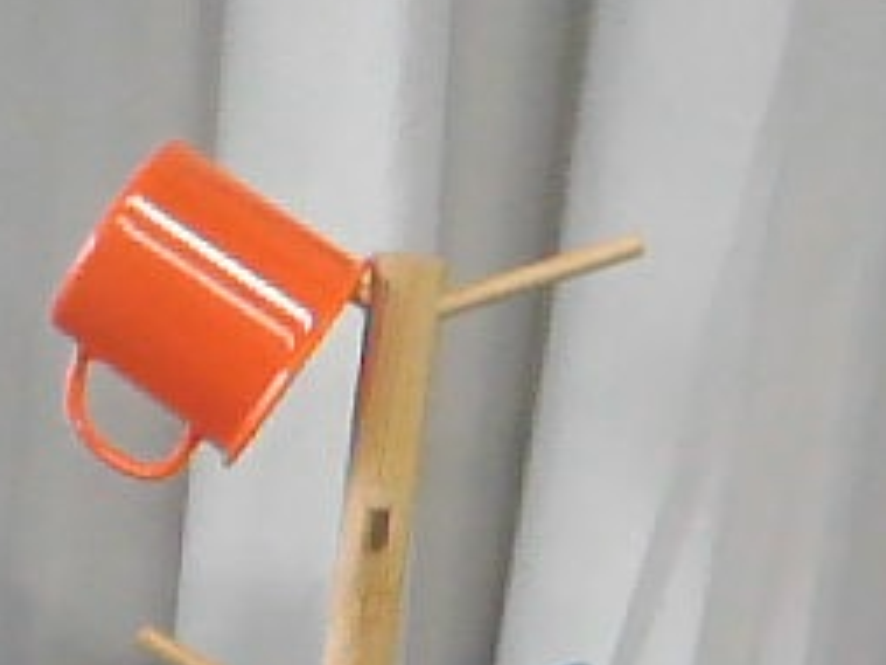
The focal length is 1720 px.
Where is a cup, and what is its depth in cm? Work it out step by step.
Pixel: (204, 292)
Endpoints: (79, 259), (280, 392)
Span in the image = √((280 − 79)² + (392 − 259)²) = 241 px
Actual span ≈ 6.8 cm
Distance = focal length × actual span ÷ span in the image = 1720 × 6.8 ÷ 241 = 48.5 cm
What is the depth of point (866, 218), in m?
0.635
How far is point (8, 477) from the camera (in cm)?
70.2
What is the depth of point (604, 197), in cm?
64.9
